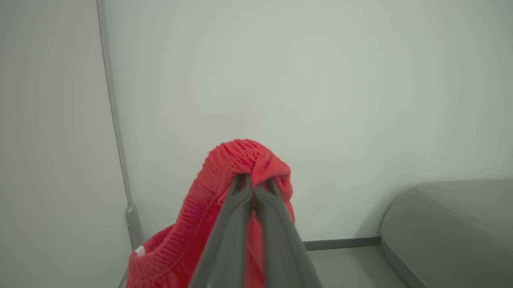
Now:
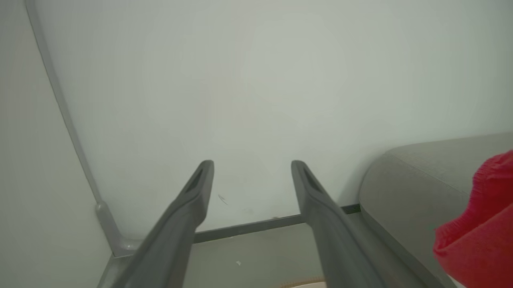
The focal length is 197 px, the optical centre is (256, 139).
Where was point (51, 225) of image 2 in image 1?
[90, 223]
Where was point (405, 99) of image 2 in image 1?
[434, 136]
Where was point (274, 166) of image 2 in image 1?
[298, 189]
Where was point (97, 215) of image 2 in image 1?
[127, 217]
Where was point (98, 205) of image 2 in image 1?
[129, 208]
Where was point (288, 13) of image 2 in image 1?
[327, 48]
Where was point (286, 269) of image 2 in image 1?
out of view
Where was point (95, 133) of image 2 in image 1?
[137, 140]
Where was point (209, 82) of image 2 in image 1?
[247, 104]
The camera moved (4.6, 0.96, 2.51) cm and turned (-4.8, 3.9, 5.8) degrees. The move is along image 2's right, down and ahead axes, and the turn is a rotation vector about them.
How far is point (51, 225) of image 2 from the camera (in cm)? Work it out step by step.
Same point in image 1: (90, 223)
Lens distortion: too large to triangulate
Depth by eye: about 35.9 cm
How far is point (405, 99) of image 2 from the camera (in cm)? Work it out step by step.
Same point in image 1: (434, 136)
Lens distortion: too large to triangulate
Depth by eye: about 63.6 cm
